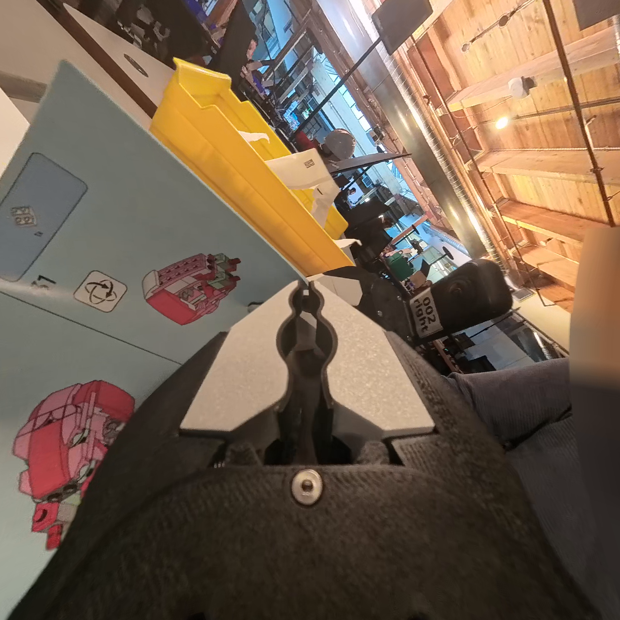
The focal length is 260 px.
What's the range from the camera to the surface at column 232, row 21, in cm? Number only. 139.8
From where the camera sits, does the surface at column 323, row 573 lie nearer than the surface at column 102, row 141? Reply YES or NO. YES.
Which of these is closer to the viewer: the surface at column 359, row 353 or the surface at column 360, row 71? surface at column 359, row 353
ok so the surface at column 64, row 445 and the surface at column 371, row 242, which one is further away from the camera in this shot surface at column 371, row 242
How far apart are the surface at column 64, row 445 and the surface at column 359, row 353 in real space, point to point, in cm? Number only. 11.5
